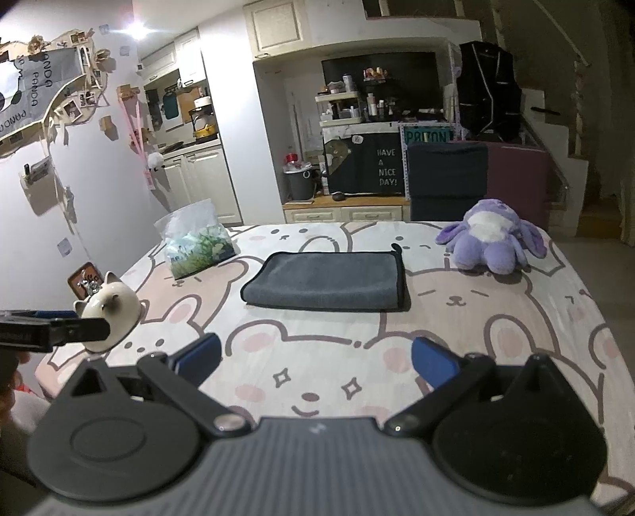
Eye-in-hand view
3D distance between the surface at column 184, row 72 and the surface at column 135, row 281	7 ft
the surface at column 439, row 177 depth estimate	4 ft
depth of the surface at column 225, row 165	8 ft
3D distance between the surface at column 353, row 159 and the surface at column 225, row 165	4 ft
the surface at column 470, row 75 to the surface at column 439, row 177 dist	3 ft
